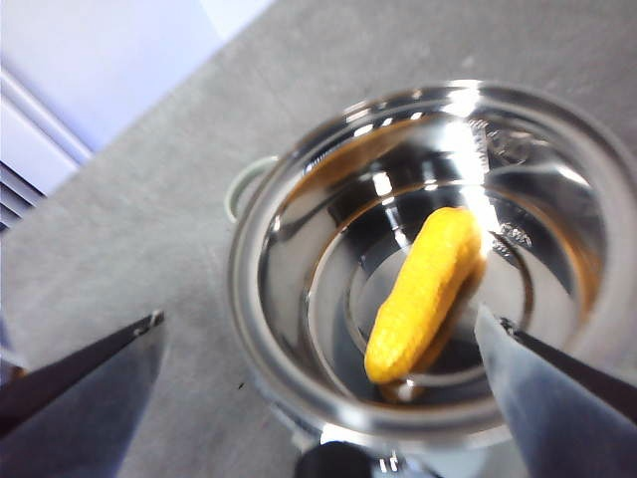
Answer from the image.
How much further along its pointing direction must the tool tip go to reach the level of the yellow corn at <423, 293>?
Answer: 0.133 meters.
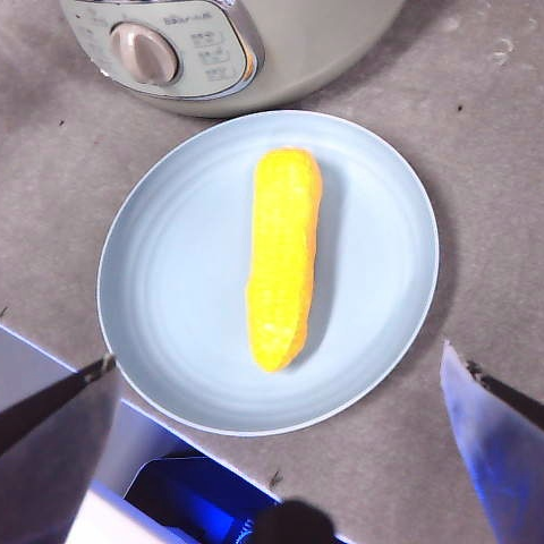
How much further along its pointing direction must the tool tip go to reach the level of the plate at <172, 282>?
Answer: 0.181 meters.
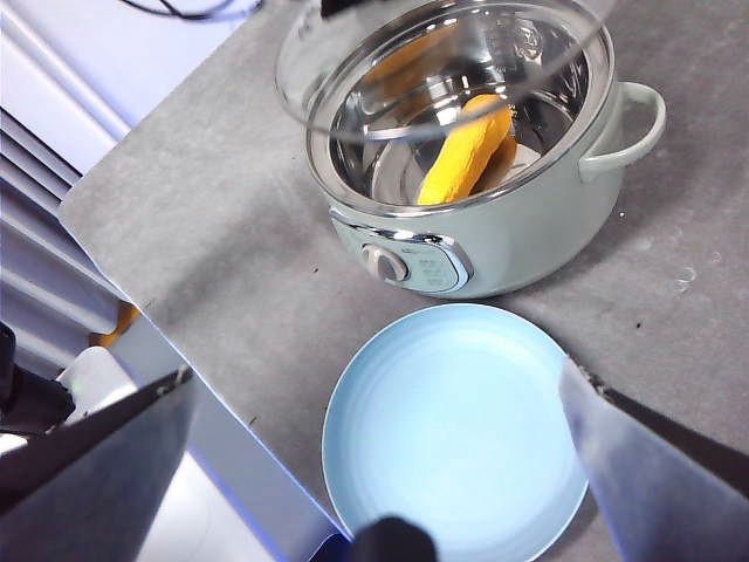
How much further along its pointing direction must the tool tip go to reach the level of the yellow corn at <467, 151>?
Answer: 0.320 meters.
